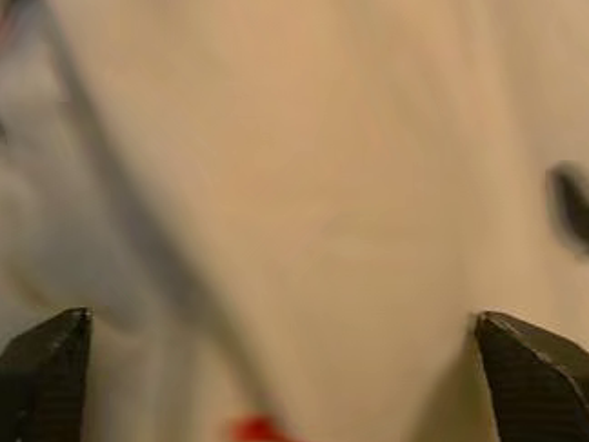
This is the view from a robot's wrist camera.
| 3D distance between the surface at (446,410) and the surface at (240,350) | 0.032 m |
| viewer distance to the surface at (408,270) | 0.106 m |
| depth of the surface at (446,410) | 0.107 m |
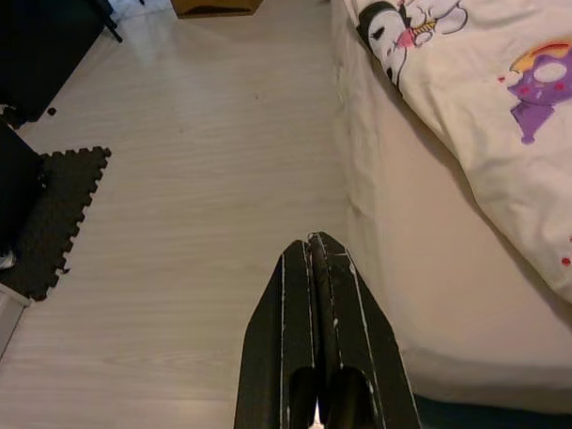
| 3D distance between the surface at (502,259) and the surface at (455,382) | 0.137 m |
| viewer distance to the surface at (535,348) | 0.360 m |
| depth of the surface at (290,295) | 0.083 m |
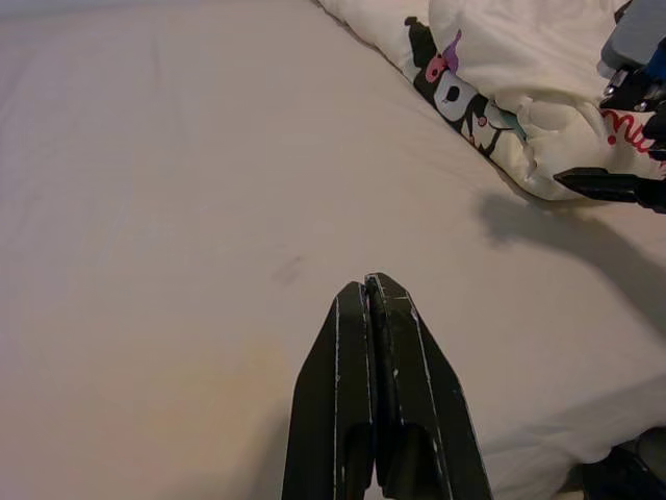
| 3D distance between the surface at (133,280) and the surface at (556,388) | 0.281 m |
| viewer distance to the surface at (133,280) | 0.282 m |
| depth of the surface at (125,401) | 0.229 m |
